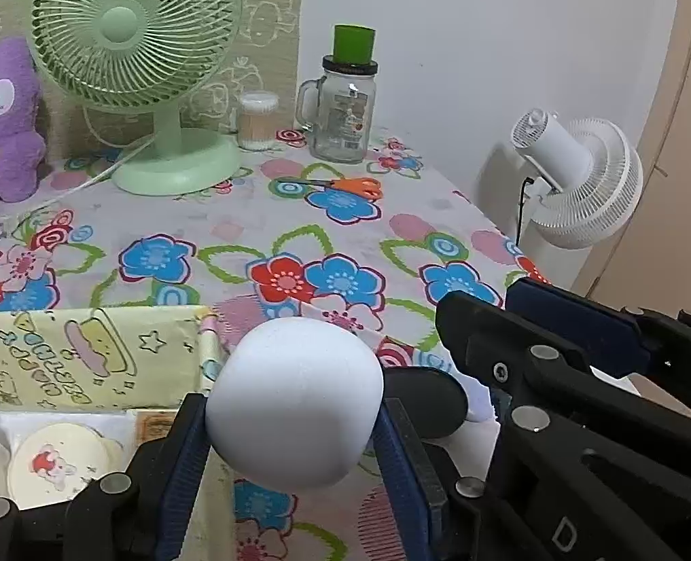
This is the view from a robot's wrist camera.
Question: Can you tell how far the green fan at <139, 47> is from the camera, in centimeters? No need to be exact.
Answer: 30 centimeters.

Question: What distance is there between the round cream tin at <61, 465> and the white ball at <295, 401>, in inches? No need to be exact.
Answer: approx 7 inches

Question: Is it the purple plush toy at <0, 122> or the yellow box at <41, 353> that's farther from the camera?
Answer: I think the purple plush toy.

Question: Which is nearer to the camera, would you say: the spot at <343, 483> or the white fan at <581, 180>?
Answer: The spot at <343, 483>, by the look of it.

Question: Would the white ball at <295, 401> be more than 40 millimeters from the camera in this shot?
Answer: yes

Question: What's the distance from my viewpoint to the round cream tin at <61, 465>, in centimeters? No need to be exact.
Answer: It's about 19 centimeters away.

